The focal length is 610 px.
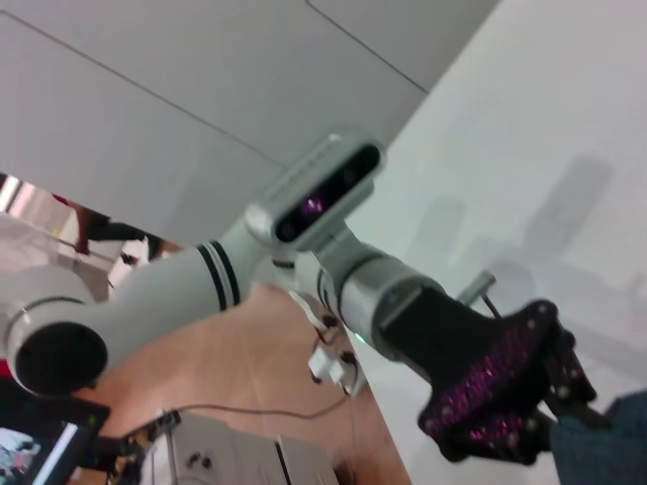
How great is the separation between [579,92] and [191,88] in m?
0.89

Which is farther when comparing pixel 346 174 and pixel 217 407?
pixel 217 407

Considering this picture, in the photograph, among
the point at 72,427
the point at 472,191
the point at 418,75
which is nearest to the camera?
the point at 472,191

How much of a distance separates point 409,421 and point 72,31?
972 mm

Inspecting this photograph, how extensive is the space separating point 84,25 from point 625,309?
106.7 cm

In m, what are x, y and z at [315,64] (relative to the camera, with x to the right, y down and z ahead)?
(-0.031, -0.394, 1.327)

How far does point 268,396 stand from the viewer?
2166mm

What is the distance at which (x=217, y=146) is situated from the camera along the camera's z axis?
138.6 centimetres

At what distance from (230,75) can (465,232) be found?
82.2 centimetres

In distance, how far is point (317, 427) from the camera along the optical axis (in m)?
1.89

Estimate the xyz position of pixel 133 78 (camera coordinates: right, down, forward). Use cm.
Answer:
(-39.4, -33.7, 123.8)

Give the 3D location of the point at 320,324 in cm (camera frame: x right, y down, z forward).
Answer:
(-2.9, 25.2, 195.1)

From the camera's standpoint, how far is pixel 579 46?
0.61m

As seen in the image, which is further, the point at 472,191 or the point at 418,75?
the point at 418,75

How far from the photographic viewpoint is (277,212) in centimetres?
35.9

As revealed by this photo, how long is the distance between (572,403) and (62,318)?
33.7 centimetres

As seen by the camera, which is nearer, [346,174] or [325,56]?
[346,174]

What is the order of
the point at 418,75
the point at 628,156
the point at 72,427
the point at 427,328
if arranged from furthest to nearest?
the point at 418,75 > the point at 72,427 > the point at 628,156 > the point at 427,328

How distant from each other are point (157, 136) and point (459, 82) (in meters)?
0.79

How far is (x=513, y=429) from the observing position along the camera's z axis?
0.28 m

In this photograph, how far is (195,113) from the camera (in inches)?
51.98

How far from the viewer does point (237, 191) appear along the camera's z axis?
58.20 inches

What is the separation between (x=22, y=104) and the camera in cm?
120.6
